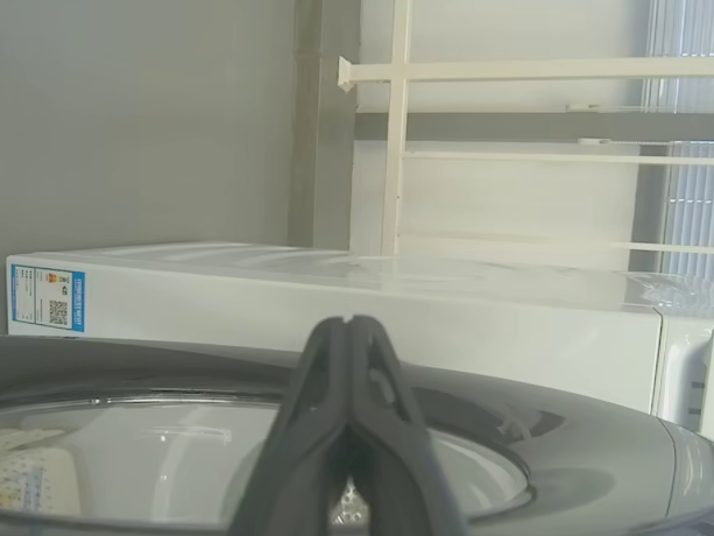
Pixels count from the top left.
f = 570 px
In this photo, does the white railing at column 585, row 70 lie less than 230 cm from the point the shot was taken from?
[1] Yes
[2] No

[1] Yes

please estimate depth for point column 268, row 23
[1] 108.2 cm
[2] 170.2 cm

[1] 108.2 cm

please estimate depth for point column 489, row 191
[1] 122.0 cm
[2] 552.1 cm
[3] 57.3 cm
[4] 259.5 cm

[1] 122.0 cm

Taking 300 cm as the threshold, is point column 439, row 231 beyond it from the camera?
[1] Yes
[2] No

[2] No

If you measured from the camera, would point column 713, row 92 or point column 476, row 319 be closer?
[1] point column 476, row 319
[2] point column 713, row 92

[1] point column 476, row 319

